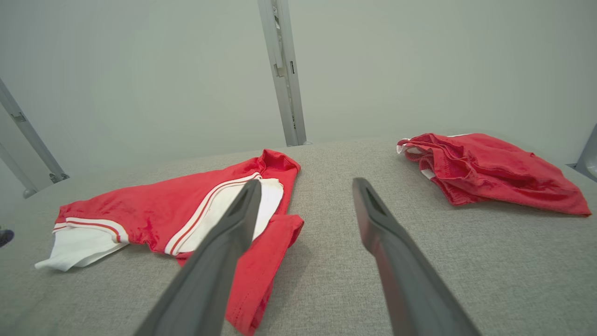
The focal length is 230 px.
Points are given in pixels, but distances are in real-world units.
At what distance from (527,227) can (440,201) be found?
83 millimetres

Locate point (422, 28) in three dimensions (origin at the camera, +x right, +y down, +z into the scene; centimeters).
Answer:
(28.5, -31.5, 51.1)

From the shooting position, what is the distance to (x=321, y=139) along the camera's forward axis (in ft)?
2.24

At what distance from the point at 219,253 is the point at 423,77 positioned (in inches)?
25.23

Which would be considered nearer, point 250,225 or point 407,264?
point 407,264

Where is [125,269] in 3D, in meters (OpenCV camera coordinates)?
(-0.194, 0.116, 0.251)

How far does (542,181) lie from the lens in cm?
23.3

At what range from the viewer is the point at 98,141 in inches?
30.98

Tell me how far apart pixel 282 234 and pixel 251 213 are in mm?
147

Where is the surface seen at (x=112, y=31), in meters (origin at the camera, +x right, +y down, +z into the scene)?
(-0.500, -0.367, 0.594)

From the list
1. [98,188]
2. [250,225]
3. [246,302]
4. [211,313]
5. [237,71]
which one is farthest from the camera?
[237,71]

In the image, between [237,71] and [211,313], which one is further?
[237,71]

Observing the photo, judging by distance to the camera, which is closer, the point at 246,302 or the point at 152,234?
the point at 246,302

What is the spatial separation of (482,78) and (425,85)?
0.13 meters

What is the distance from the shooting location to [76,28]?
0.60 metres

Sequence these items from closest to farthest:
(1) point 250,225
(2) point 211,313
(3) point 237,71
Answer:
(2) point 211,313, (1) point 250,225, (3) point 237,71

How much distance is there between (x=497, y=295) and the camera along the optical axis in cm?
18.0

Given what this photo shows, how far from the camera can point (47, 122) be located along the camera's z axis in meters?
0.77

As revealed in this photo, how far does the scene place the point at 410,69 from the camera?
55.6cm

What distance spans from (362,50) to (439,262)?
503 millimetres

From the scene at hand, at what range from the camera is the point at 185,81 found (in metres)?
0.64

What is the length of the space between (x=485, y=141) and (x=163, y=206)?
462 millimetres

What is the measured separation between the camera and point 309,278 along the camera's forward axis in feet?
0.70
